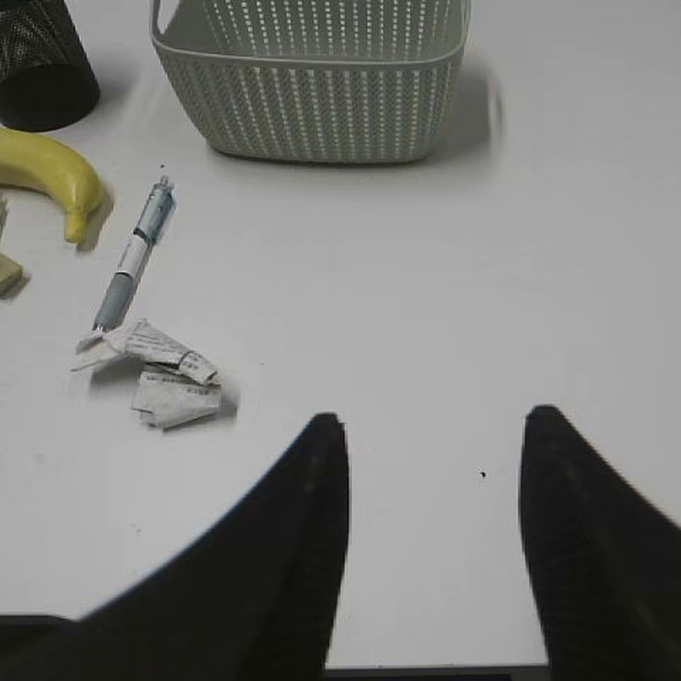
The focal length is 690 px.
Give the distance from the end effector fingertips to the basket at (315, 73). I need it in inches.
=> roughly 14.3 in
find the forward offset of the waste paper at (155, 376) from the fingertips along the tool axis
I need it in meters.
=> roughly 0.229 m
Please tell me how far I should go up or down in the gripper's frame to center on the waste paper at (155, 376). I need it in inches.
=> down by 4.4 in
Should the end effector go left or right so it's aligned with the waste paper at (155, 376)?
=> left
